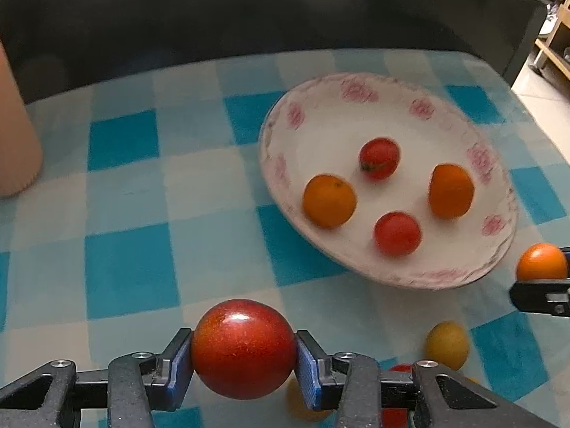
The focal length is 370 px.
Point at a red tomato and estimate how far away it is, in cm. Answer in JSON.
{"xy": [244, 347], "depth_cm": 12.3}
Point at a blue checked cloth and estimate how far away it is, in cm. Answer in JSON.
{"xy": [128, 265], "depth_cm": 21.7}
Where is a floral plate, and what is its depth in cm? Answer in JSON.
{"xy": [373, 98], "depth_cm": 27.0}
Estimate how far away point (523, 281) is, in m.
0.165
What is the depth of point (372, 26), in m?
0.298
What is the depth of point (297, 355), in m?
0.133
